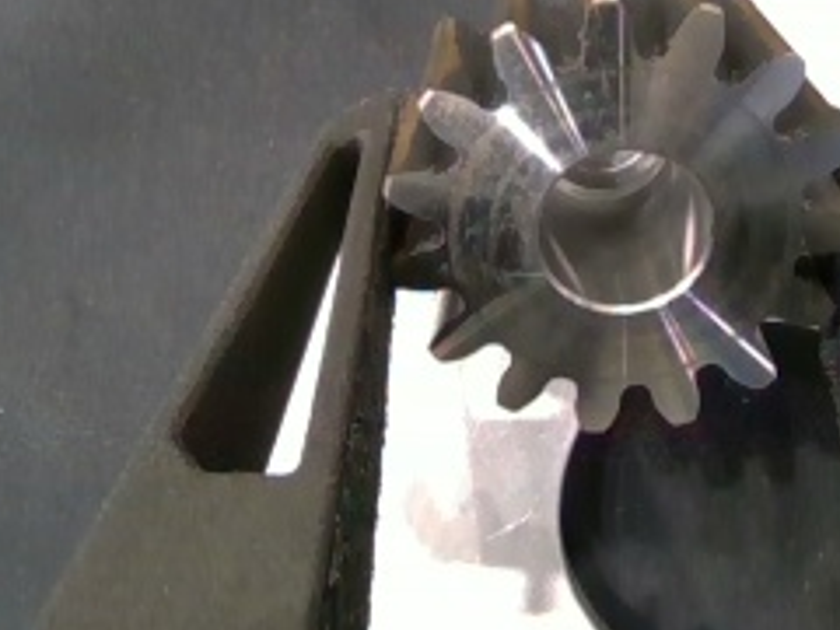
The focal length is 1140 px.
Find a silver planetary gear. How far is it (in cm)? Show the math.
Location: (670, 260)
Edges: (580, 49), (696, 412)
Apparent size = √((696 − 580)² + (412 − 49)²) = 381 px
True size ≈ 3.5 cm
Distance = focal length × true size / apparent size = 1140 × 3.5 / 381 = 10.5 cm
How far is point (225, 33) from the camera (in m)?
0.155
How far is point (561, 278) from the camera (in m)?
0.101
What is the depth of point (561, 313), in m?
0.102
